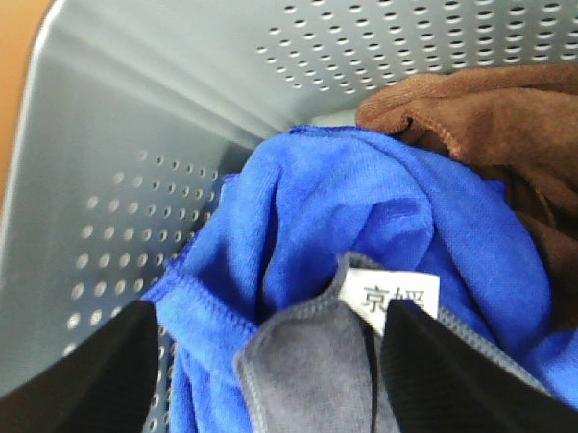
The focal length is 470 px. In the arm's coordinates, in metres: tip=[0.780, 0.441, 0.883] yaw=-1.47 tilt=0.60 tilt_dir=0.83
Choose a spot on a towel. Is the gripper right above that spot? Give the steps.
Towel: pixel (309, 384)
Where the gripper would land: (313, 314)
Offset right in the image ≈ -0.006 m
Offset up in the image ≈ -0.027 m
Image right, in the arm's axes = (cos(yaw), sin(yaw)) = (cos(-1.47), sin(-1.47)) = (0.101, -0.995)
Image up, in the arm's axes = (-sin(yaw), cos(yaw)) = (0.995, 0.101)
Move = offset right × image right + offset up × image up = -0.006 × (0.101, -0.995) + (-0.027) × (0.995, 0.101) = (-0.027, 0.003) m
Target = tip + move = (0.780, 0.441) + (-0.027, 0.003) = (0.753, 0.444) m
Length of the move = √((-0.027)² + 0.003²) = 0.027 m
Lined up (within 0.02 m)? 0.027 ≥ 0.02, so no
